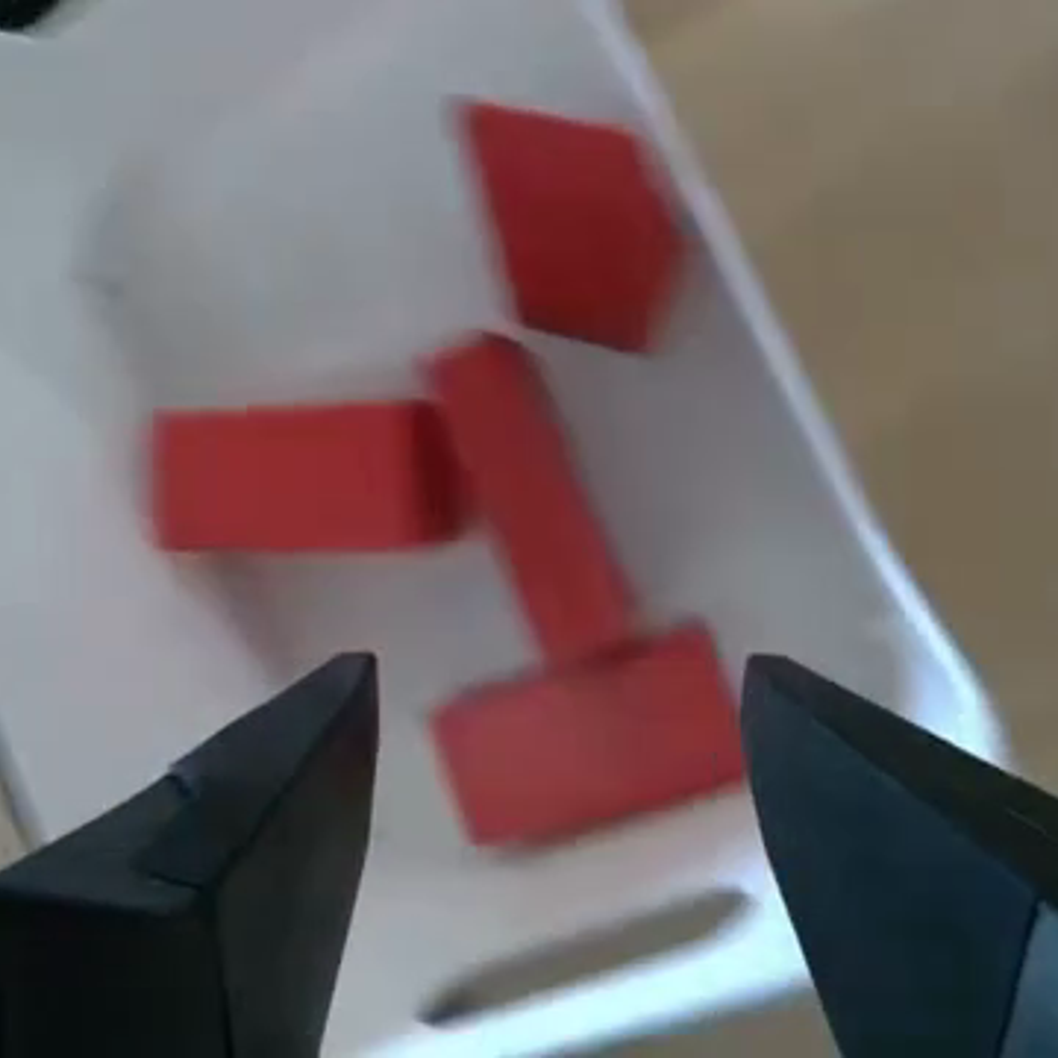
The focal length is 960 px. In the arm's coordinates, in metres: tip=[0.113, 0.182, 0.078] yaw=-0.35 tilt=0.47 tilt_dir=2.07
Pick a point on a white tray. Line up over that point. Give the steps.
White tray: at (139, 210)
Going straight down, the gripper lands at: (700, 611)
Offset right in the picture: about -0.135 m
Offset up in the picture: about 0.095 m
Picture right, in the arm's axes = (cos(yaw), sin(yaw)) = (cos(-0.35), sin(-0.35)) = (0.939, -0.343)
Picture up, in the arm's axes = (-sin(yaw), cos(yaw)) = (0.343, 0.939)
Move = offset right * picture right + offset up * picture up = -0.135 * (0.939, -0.343) + 0.095 * (0.343, 0.939) = (-0.094, 0.136) m
Target = tip + move = (0.113, 0.182) + (-0.094, 0.136) = (0.019, 0.318) m
Length of the move = sqrt((-0.094)^2 + 0.136^2) = 0.165 m
Lined up before the move (within 0.02 m)? 0.165 >= 0.02, so no
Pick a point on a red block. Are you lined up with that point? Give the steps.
Red block: at (589, 245)
Going straight down, the gripper lands at: (700, 611)
Offset right in the picture: about -0.014 m
Offset up in the picture: about 0.067 m
Picture right, in the arm's axes = (cos(yaw), sin(yaw)) = (cos(-0.35), sin(-0.35)) = (0.939, -0.343)
Picture up, in the arm's axes = (-sin(yaw), cos(yaw)) = (0.343, 0.939)
Move = offset right * picture right + offset up * picture up = -0.014 * (0.939, -0.343) + 0.067 * (0.343, 0.939) = (0.010, 0.068) m
Target = tip + move = (0.113, 0.182) + (0.010, 0.068) = (0.123, 0.250) m
Length of the move = sqrt(0.010^2 + 0.068^2) = 0.069 m
Lined up (within 0.02 m)? 0.069 >= 0.02, so no
